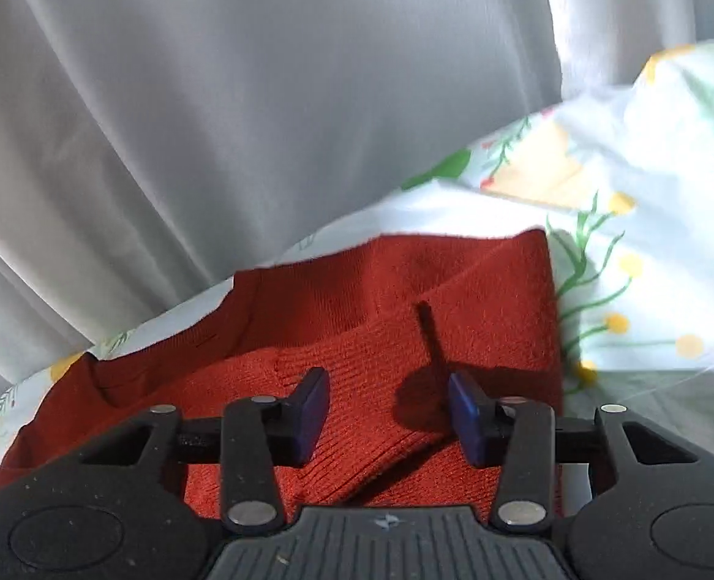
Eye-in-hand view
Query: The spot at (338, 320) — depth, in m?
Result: 0.236
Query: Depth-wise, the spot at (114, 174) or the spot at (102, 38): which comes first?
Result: spot at (102, 38)
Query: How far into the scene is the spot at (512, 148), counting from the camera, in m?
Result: 0.268
